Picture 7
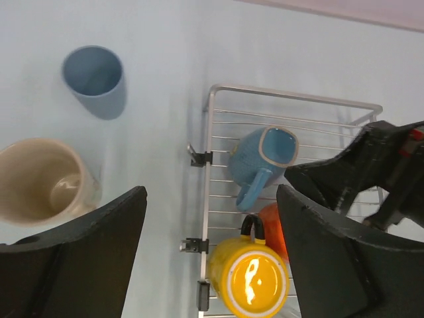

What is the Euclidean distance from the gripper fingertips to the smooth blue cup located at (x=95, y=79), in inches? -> Around 13 inches
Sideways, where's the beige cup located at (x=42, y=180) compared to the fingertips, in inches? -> Left: 9 inches
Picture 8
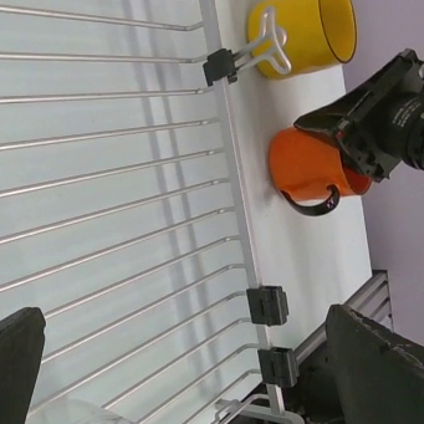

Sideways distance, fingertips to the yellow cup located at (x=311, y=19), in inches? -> Right: 5 inches
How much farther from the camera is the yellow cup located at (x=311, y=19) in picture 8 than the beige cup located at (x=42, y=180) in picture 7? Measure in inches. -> 5 inches
